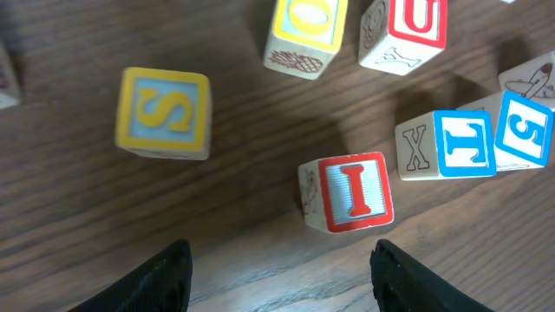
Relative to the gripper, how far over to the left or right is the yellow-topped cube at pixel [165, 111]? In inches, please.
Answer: 1.6 inches to the left
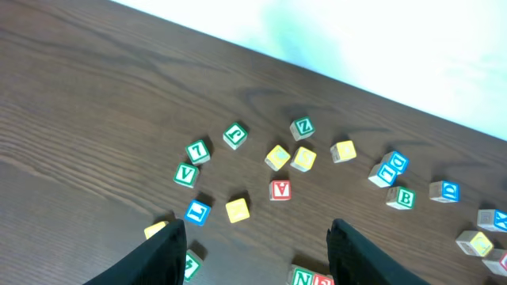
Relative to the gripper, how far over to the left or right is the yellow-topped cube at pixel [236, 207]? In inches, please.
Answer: 1.1 inches to the left
